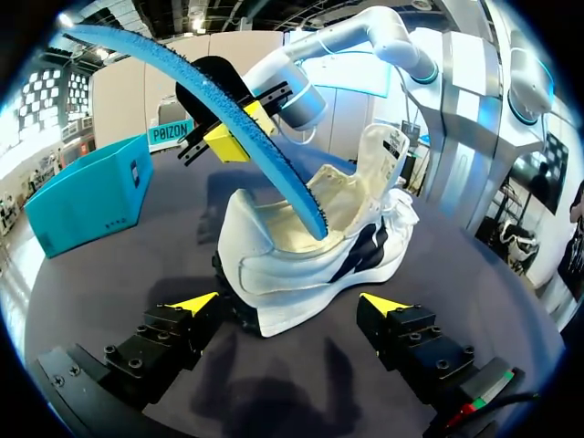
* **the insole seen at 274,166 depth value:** 69 mm
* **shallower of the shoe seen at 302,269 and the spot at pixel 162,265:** the shoe seen at 302,269
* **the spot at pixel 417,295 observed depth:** 195 mm
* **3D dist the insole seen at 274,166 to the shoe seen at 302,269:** 85 mm
